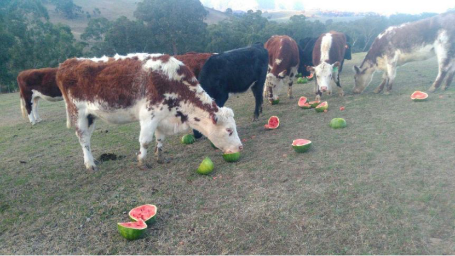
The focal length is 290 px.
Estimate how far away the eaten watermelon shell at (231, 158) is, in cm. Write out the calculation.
Edge pixels: (223, 157), (240, 155)
Real span ≈ 38.9 cm
Span in the image = √((240 − 223)² + (157 − 155)²) = 17 px
Distance from the camera = focal length × real span / span in the image = 290 × 38.9 / 17 = 663.6 cm
